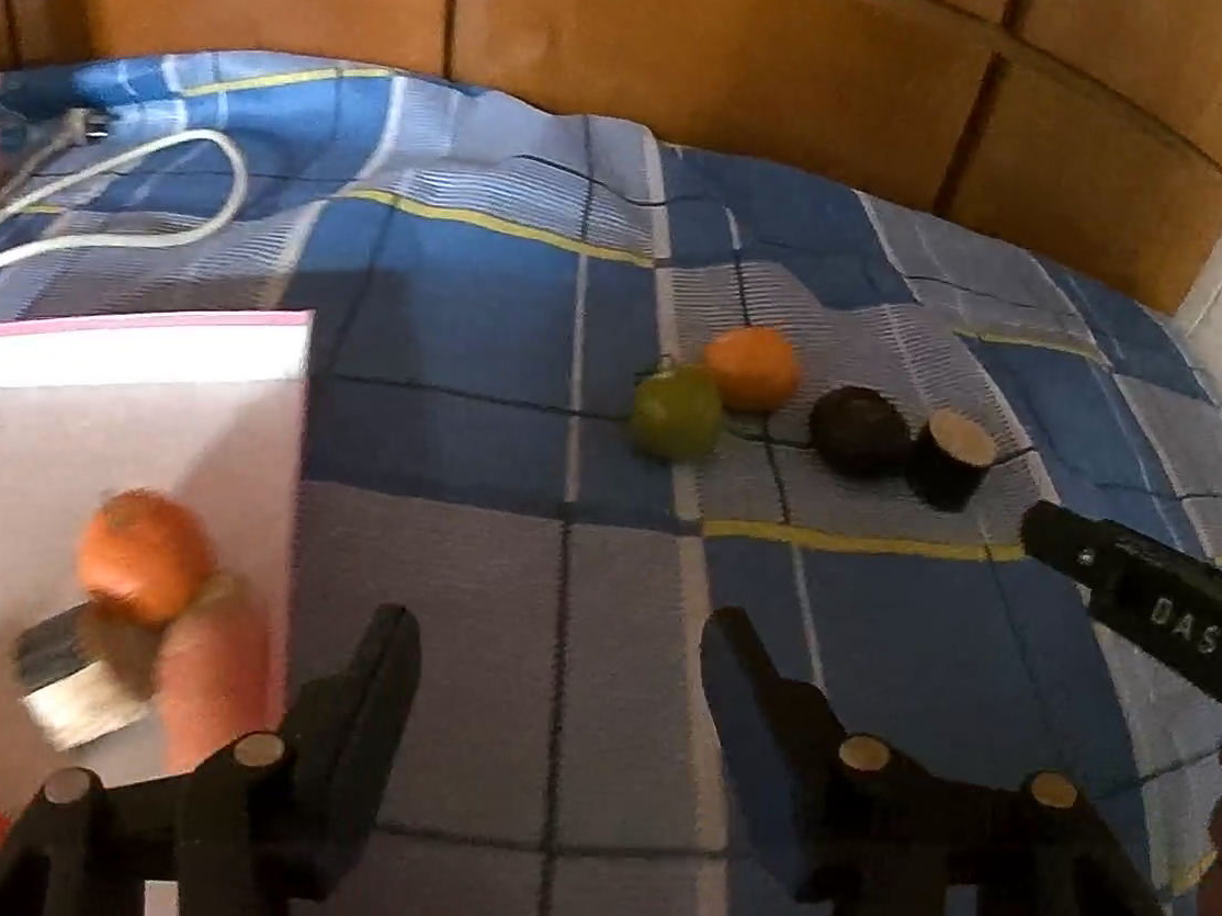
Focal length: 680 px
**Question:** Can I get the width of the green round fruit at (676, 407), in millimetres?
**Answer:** 31mm.

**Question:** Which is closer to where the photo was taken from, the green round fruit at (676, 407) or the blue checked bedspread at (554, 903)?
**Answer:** The blue checked bedspread.

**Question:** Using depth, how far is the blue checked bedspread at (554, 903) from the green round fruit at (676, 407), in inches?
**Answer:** 6.2in.

